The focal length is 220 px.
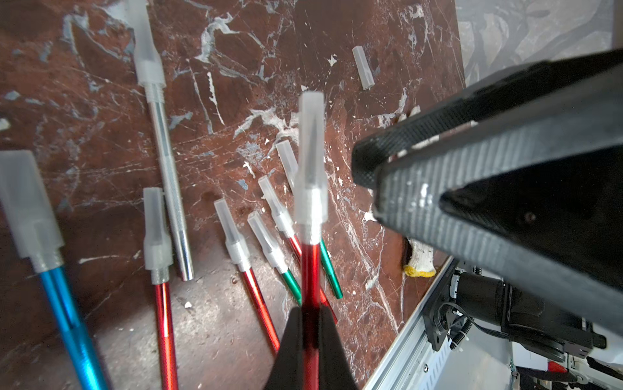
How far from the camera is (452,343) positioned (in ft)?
1.245

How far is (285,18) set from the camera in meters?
0.181

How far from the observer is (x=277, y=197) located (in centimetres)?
16.4

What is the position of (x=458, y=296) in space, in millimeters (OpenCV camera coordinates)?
(237, 153, 349)

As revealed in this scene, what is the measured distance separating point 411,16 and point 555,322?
1.357ft

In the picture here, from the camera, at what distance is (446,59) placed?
15.82 inches

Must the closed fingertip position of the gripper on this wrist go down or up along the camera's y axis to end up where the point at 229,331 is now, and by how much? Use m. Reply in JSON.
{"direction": "down", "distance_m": 0.036}

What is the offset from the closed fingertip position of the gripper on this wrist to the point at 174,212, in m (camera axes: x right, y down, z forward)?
(-0.076, -0.041, 0.028)

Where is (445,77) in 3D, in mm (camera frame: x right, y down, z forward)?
(248, -198, 397)

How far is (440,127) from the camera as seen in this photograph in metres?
0.084

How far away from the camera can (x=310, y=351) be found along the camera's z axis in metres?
0.084

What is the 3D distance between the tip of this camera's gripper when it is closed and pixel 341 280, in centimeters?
12.8

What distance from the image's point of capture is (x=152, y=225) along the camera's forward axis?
0.376 ft

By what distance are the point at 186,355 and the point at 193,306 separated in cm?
2.6

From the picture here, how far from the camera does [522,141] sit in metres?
0.046

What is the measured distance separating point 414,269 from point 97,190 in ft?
1.001

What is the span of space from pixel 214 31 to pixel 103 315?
0.549 ft

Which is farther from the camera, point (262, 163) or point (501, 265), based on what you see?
point (262, 163)

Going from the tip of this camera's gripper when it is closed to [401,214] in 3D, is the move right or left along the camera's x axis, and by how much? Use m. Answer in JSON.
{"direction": "right", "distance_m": 0.023}

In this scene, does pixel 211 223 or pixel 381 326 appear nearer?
pixel 211 223

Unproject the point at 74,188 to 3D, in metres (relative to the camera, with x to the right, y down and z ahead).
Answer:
(-0.112, -0.002, 0.104)

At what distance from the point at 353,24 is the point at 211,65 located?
0.173 metres

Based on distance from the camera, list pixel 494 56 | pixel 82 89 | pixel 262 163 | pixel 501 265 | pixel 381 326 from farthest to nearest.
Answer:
pixel 494 56 > pixel 381 326 > pixel 262 163 > pixel 82 89 > pixel 501 265

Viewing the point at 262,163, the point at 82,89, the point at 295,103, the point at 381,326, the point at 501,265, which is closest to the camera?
the point at 501,265

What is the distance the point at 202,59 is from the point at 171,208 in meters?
0.091

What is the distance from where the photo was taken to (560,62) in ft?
0.256
